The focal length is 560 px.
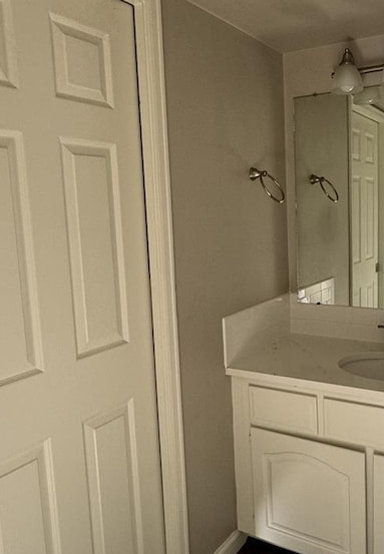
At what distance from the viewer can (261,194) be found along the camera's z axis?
2.38 metres

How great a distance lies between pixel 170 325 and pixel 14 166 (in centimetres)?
72

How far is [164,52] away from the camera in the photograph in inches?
71.9

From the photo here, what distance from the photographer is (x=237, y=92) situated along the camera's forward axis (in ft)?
7.24

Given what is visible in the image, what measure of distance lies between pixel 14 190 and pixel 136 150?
1.60ft

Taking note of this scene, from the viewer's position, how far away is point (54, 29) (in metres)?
1.49

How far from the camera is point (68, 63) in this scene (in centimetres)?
153

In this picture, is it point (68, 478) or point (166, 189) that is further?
point (166, 189)

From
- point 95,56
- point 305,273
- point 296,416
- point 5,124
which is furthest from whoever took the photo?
point 305,273

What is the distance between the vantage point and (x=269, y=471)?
2.13 metres

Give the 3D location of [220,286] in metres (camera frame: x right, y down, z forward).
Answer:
(0.11, 0.04, 2.11)

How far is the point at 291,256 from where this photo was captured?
2.62 meters

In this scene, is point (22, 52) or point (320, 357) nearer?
point (22, 52)

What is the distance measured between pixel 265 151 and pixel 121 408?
1.29 m

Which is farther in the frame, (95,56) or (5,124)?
(95,56)

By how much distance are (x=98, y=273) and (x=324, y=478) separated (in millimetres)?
1119

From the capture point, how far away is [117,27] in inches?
66.2

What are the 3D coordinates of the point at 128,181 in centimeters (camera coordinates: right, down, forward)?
(-19, -28, 173)

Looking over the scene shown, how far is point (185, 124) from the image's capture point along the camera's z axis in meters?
1.92

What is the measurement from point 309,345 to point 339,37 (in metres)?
1.26

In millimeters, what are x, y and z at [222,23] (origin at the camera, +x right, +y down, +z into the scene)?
(112, -909, 2104)

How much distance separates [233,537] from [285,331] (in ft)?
3.08

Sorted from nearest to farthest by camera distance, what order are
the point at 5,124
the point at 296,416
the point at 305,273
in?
1. the point at 5,124
2. the point at 296,416
3. the point at 305,273
